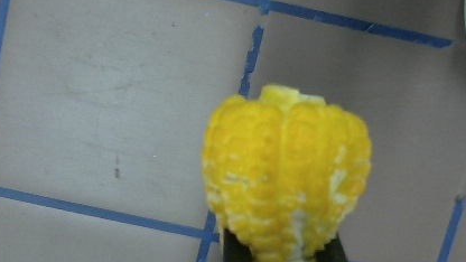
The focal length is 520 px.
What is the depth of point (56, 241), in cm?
52.3
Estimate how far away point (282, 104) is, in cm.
14.9
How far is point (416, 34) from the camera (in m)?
0.494
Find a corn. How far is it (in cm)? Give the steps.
Pixel: (285, 156)
Endpoints: (206, 187), (335, 231)
Size in pixels = sqrt((335 - 206)**2 + (231 - 187)**2) = 136 px
Real size ~ 3.8 cm
Depth = focal length * real size / size in pixels = 520 * 3.8 / 136 = 14.5 cm
